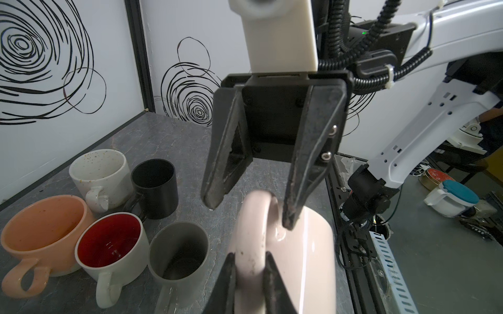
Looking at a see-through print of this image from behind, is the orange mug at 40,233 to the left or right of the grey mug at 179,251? right
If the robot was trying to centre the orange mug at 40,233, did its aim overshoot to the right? yes
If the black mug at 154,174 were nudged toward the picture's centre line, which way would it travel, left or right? right
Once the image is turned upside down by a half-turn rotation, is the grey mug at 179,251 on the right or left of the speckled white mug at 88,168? left
